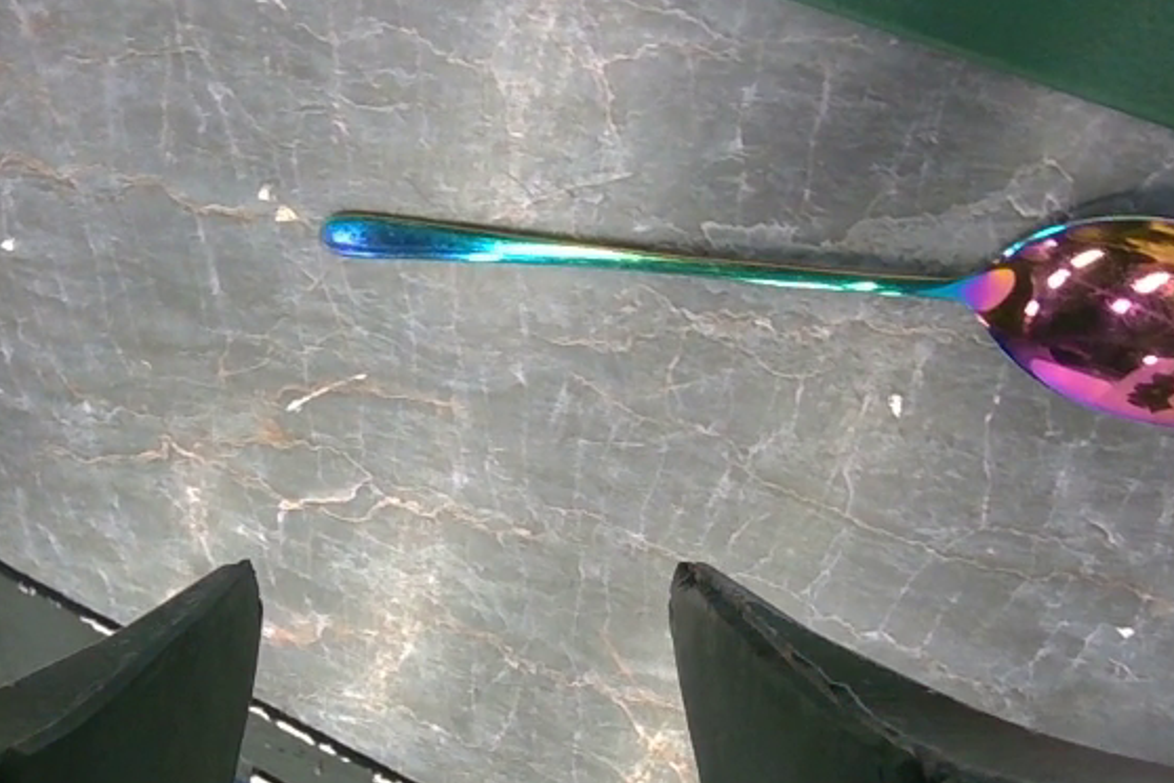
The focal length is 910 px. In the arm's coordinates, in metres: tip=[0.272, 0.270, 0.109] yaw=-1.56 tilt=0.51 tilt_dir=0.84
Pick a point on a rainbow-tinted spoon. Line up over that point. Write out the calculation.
Rainbow-tinted spoon: pixel (1149, 310)
Spot straight below the gripper: (621, 351)
Gap right in the image ≈ 0.099 m
Gap up in the image ≈ 0.034 m
Image right, in the arm's axes = (cos(yaw), sin(yaw)) = (cos(-1.56), sin(-1.56)) = (0.011, -1.000)
Image up, in the arm's axes = (-sin(yaw), cos(yaw)) = (1.000, 0.011)
Move = gap right × image right + gap up × image up = 0.099 × (0.011, -1.000) + 0.034 × (1.000, 0.011) = (0.035, -0.099) m
Goal = tip + move = (0.272, 0.270) + (0.035, -0.099) = (0.307, 0.171) m
Distance to move = √(0.035² + (-0.099)²) = 0.105 m
Lined up to begin with (within 0.02 m)? 0.105 ≥ 0.02, so no
